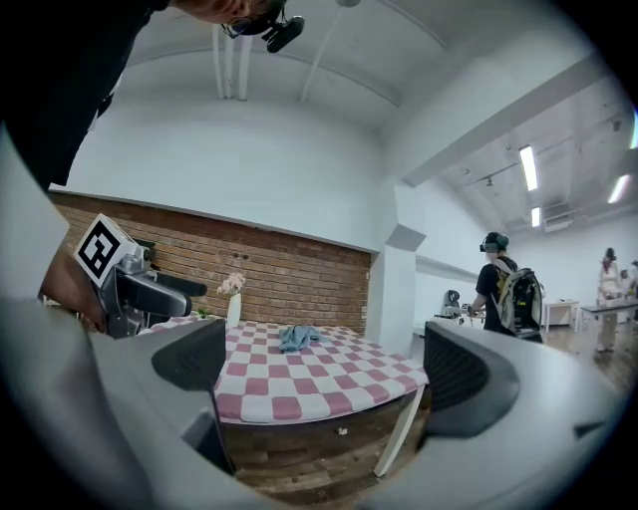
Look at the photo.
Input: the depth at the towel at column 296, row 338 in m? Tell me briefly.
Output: Around 0.689 m.
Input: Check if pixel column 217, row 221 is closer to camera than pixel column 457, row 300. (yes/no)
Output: Yes
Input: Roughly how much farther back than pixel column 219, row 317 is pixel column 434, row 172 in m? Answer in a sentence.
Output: Pixel column 434, row 172 is 0.218 m farther back.
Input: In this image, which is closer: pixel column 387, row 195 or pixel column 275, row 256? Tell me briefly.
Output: Going with pixel column 275, row 256.
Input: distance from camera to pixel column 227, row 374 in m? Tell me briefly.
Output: Looks like 0.342 m.
